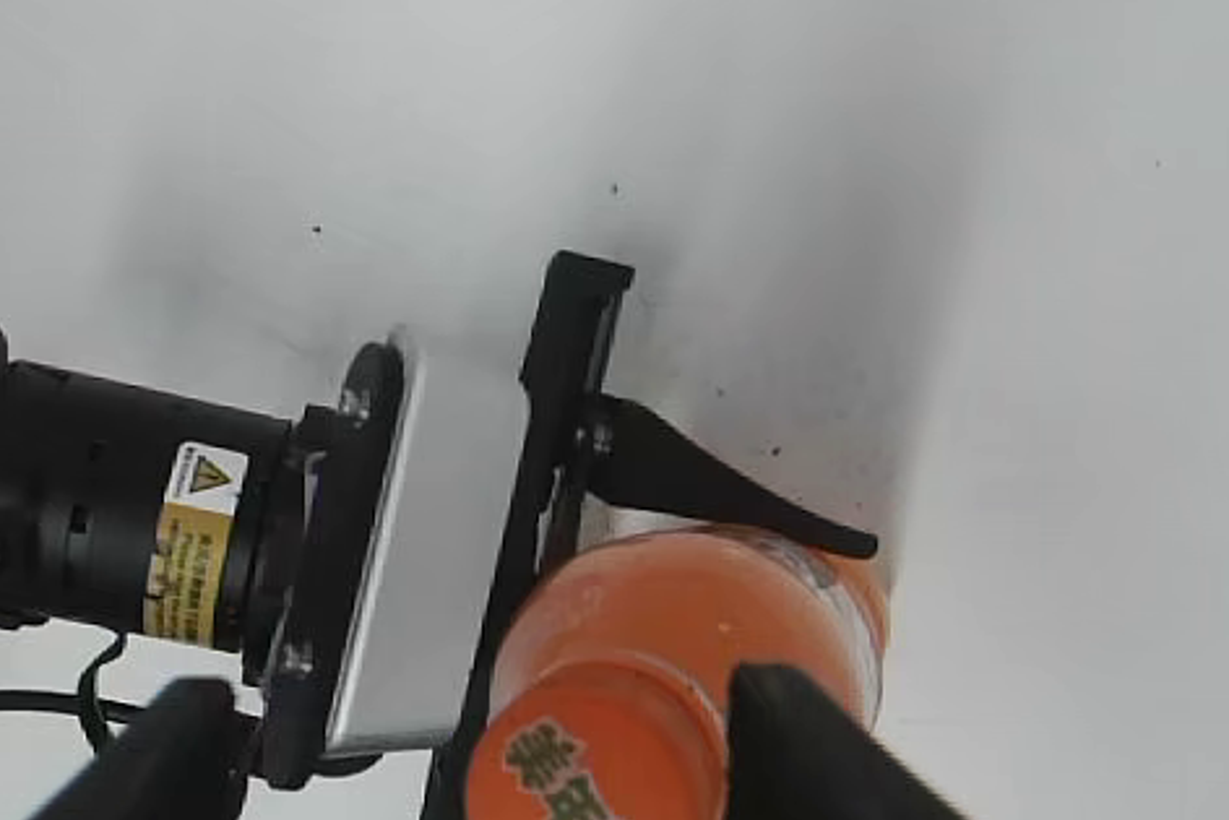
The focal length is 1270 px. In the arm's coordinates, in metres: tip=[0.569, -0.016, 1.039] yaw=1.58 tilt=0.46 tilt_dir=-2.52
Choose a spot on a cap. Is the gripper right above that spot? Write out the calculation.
Cap: at (594, 800)
Going straight down, the gripper lands at: (554, 694)
Gap right in the picture ≈ 0.006 m
Gap up in the picture ≈ -0.011 m
Picture right, in the arm's axes = (cos(yaw), sin(yaw)) = (cos(1.58), sin(1.58)) = (-0.009, 1.000)
Picture up, in the arm's axes = (-sin(yaw), cos(yaw)) = (-1.000, -0.009)
Move = gap right × picture right + gap up × picture up = 0.006 × (-0.009, 1.000) + (-0.011) × (-1.000, -0.009) = (0.011, 0.006) m
Goal = tip + move = (0.569, -0.016) + (0.011, 0.006) = (0.580, -0.010) m
Distance to move = √(0.011² + 0.006²) = 0.013 m
Lined up (within 0.02 m)? 0.013 < 0.02, so yes
